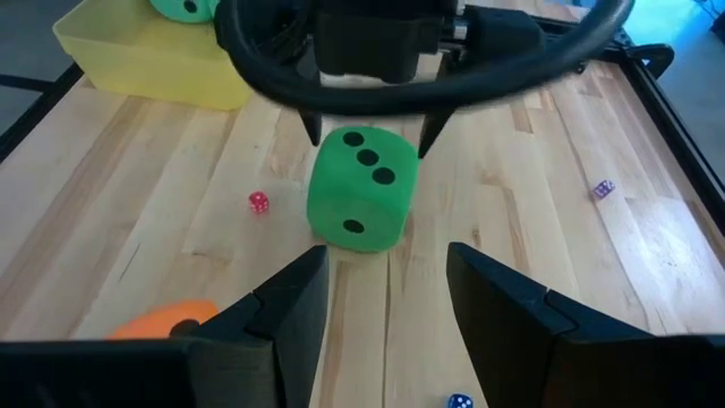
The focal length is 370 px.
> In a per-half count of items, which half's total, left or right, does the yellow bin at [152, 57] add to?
Left
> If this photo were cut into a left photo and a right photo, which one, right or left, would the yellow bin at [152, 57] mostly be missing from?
Right
